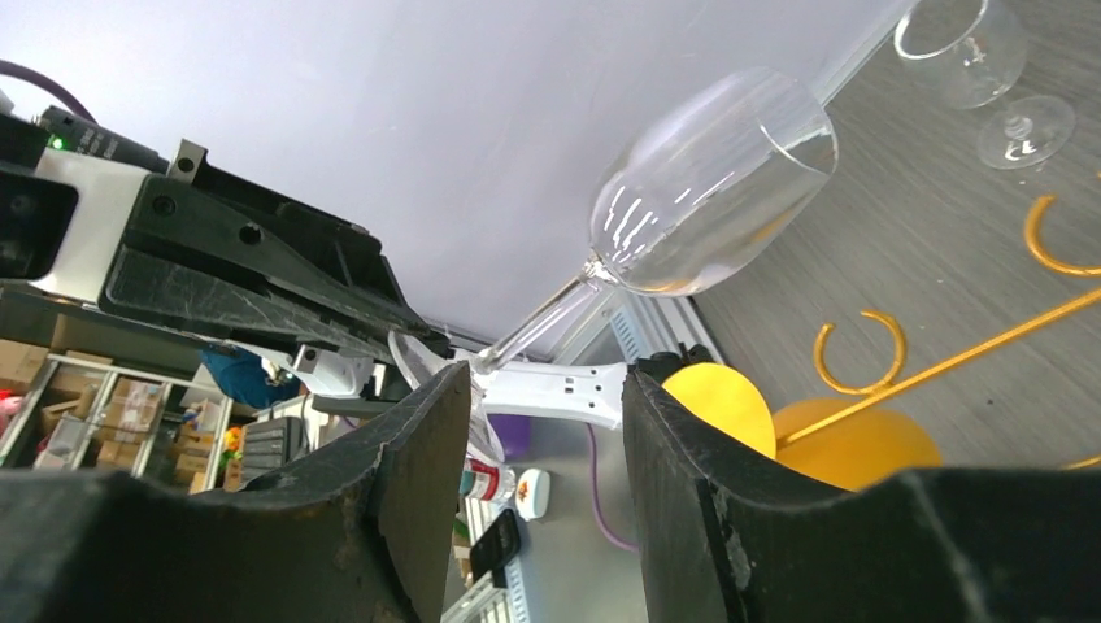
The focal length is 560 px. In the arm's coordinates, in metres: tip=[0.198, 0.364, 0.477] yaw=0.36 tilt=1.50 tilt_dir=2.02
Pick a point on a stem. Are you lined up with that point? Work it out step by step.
Stem: pixel (586, 288)
Going straight down, the gripper lands at: (1065, 559)
Gap right in the picture ~ -0.028 m
Gap up in the picture ~ 0.063 m
Picture right, in the arm's axes = (cos(yaw), sin(yaw)) = (cos(0.36), sin(0.36)) = (0.936, 0.352)
Picture up, in the arm's axes = (-sin(yaw), cos(yaw)) = (-0.352, 0.936)
Move = gap right * picture right + gap up * picture up = -0.028 * (0.936, 0.352) + 0.063 * (-0.352, 0.936) = (-0.048, 0.049) m
Goal = tip + move = (0.198, 0.364) + (-0.048, 0.049) = (0.150, 0.413) m
Distance to move = sqrt((-0.048)**2 + 0.049**2) = 0.069 m
Lined up (within 0.02 m)? 0.069 >= 0.02, so no
